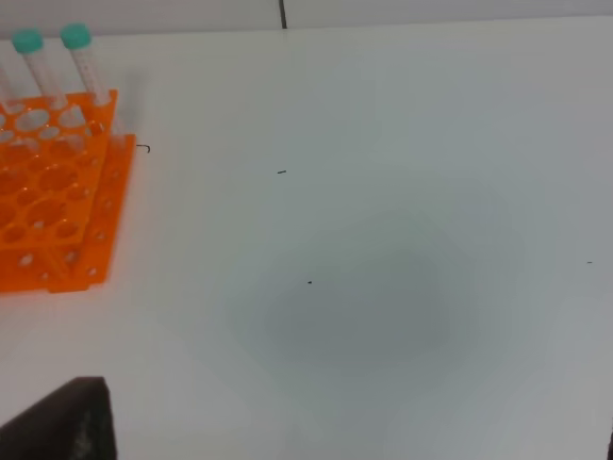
How much space is there between your fingertips and the rack @ 53,203? Give it in mm. Reply in plain English.
About 410 millimetres straight-line.

